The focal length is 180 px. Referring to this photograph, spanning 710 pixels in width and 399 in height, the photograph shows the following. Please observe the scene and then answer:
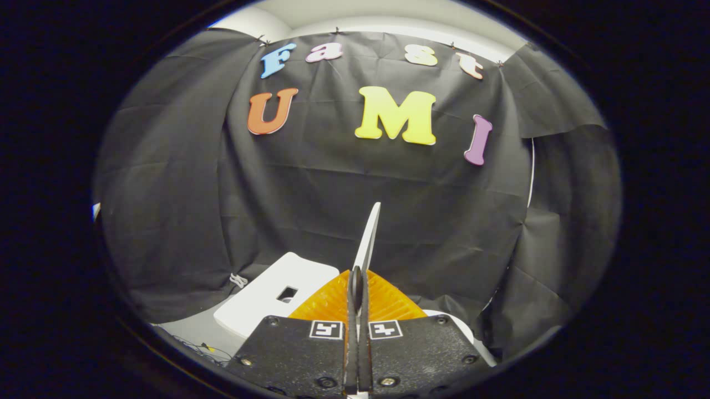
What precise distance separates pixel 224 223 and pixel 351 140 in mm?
1001

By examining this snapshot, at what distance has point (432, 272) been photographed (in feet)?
3.19

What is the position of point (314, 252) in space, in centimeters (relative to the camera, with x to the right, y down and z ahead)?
(-28.4, 35.7, 104.3)

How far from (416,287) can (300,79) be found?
1.68 metres

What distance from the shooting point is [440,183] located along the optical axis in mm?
842

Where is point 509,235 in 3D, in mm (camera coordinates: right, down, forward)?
(874, 222, 748)

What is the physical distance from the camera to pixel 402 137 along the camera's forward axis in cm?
80.0

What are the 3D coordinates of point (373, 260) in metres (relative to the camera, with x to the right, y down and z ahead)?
(0.077, 0.400, 1.011)

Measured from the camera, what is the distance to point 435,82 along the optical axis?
0.68 metres

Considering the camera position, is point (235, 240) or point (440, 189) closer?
point (440, 189)

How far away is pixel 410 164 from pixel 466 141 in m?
0.35

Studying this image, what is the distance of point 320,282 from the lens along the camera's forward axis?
42.1cm

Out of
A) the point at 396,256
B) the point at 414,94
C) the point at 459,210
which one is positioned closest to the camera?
the point at 414,94

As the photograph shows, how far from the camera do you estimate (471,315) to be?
832mm

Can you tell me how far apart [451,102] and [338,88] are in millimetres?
613

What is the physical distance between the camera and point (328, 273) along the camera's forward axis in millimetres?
475

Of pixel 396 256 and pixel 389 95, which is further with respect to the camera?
pixel 396 256

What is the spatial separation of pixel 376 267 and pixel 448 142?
2.997 ft

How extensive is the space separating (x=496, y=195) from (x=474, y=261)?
0.47 meters

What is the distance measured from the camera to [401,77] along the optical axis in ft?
2.30

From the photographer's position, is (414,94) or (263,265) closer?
(414,94)

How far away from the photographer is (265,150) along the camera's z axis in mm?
898

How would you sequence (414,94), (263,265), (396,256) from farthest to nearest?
(263,265), (396,256), (414,94)
